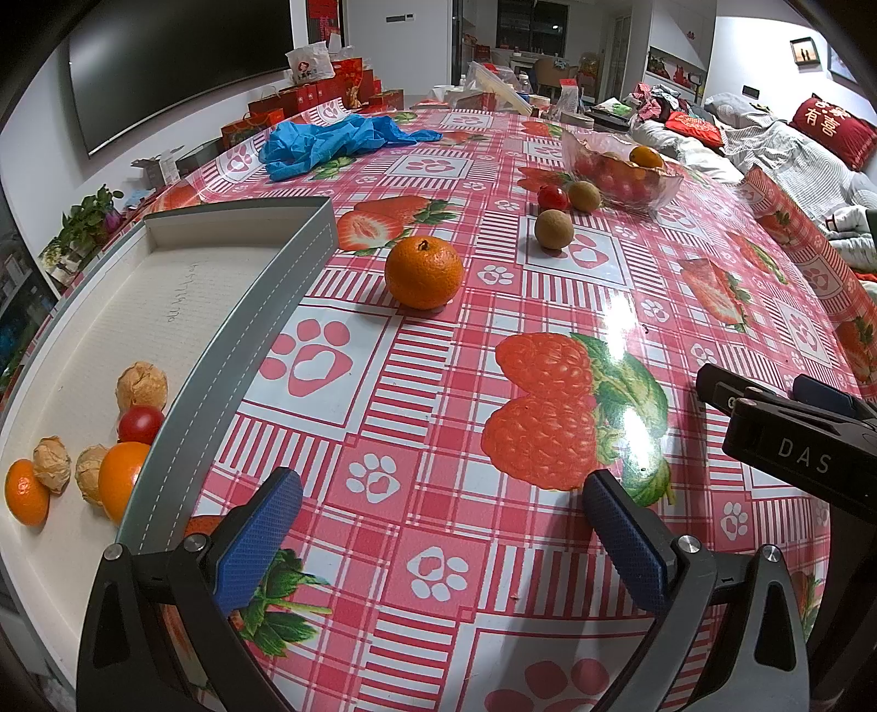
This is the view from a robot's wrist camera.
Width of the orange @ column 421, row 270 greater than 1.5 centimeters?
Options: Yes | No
Yes
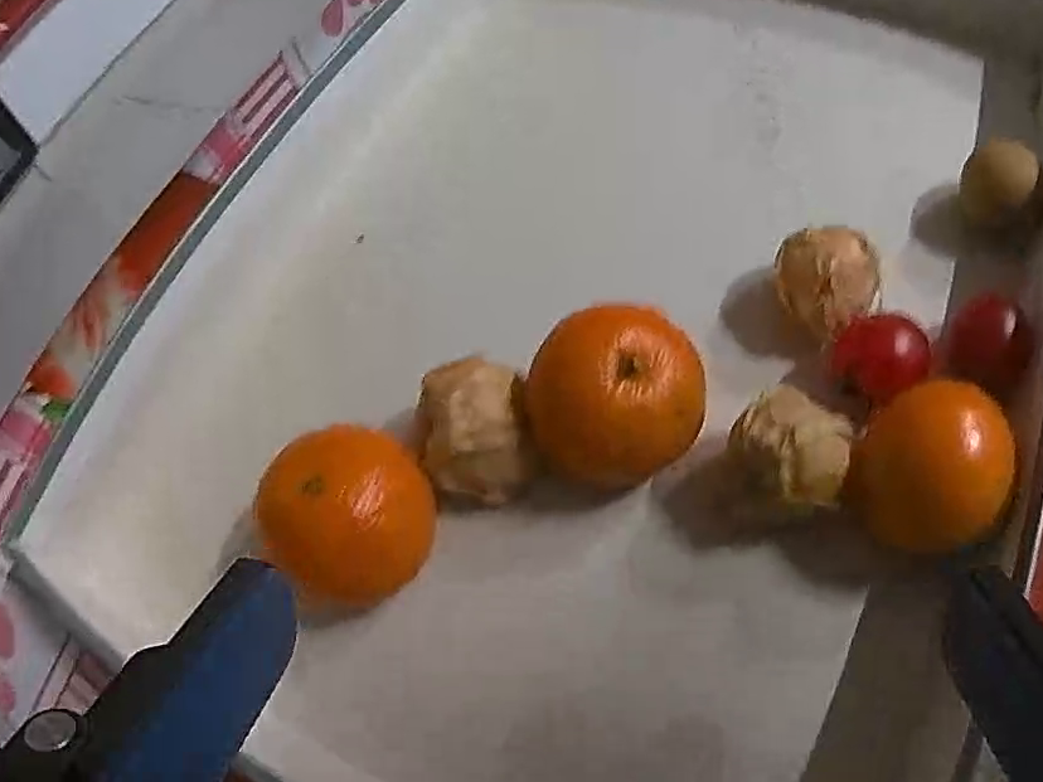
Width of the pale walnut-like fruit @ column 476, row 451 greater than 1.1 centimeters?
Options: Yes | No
Yes
